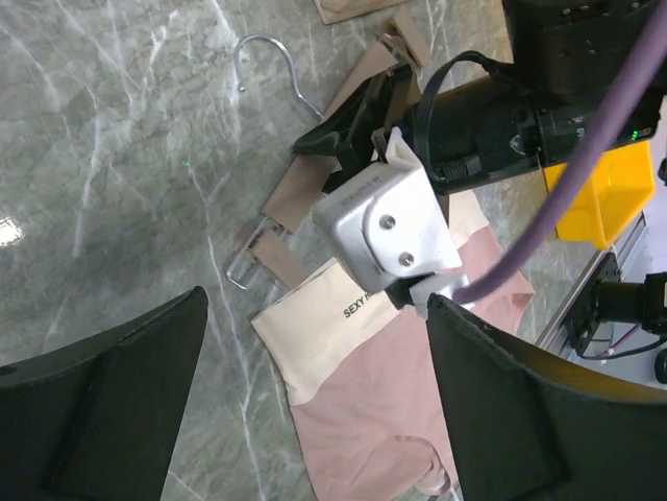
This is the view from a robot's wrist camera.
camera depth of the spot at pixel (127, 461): 0.094 metres
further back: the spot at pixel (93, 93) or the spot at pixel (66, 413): the spot at pixel (93, 93)
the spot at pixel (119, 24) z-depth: 0.243 metres
